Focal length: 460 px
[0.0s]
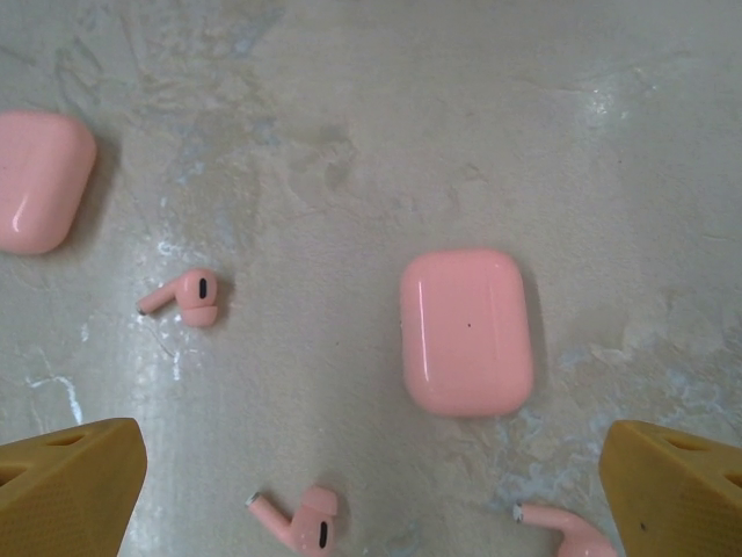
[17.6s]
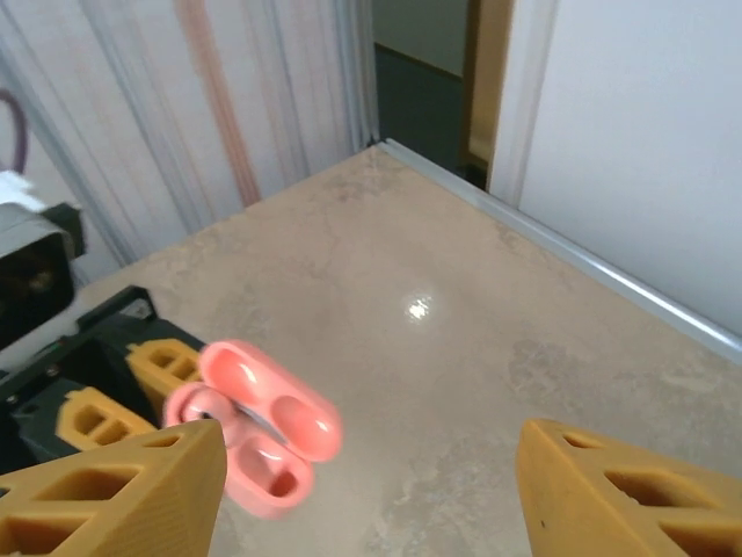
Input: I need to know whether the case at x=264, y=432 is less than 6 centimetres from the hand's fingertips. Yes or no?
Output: No
